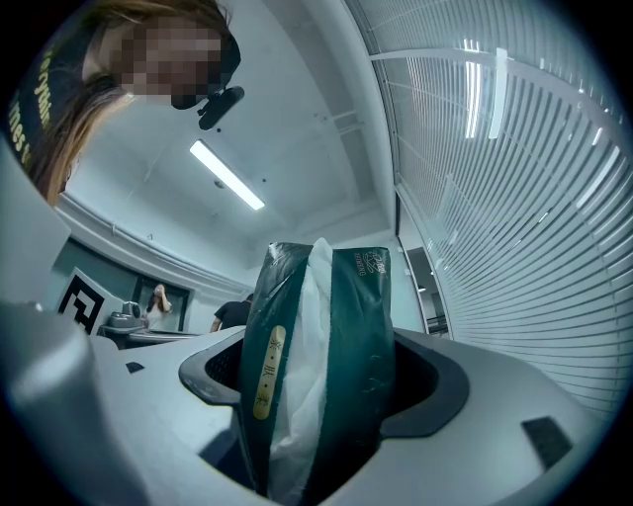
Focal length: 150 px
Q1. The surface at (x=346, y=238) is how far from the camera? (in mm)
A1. about 2629 mm

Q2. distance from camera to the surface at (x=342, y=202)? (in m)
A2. about 3.023 m

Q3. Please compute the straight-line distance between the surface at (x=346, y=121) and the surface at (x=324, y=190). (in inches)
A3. about 50.9 in

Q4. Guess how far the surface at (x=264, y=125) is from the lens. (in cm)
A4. about 158.4 cm

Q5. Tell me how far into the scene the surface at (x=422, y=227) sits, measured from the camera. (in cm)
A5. about 100.4 cm

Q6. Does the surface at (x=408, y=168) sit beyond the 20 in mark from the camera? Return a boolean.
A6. true

